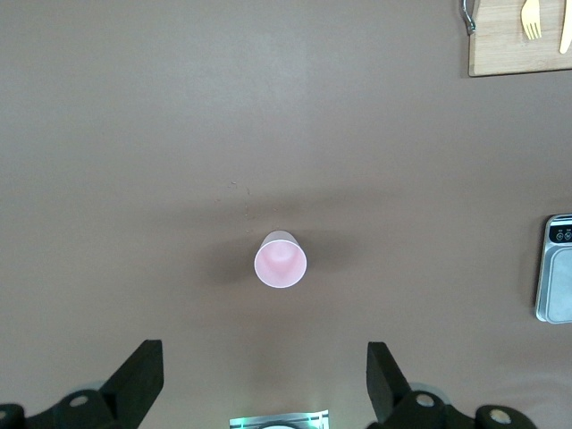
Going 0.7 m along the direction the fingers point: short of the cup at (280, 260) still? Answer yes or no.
No.
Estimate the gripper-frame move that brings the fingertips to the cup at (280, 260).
Left 0.005 m, down 0.043 m, forward 0.407 m.
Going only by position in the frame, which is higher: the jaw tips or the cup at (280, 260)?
The cup at (280, 260).
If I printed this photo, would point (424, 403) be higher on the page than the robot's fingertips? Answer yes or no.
No.
